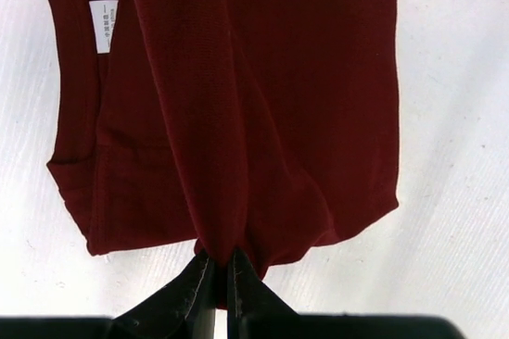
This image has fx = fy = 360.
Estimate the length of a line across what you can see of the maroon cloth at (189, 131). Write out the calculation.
Physical span: about 22.8 cm
Edge pixels: (58, 131), (397, 131)
Span in the image = 397 - 58 = 339 px
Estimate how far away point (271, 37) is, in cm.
21.4
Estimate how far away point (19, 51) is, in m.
0.23
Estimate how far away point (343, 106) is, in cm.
22.8
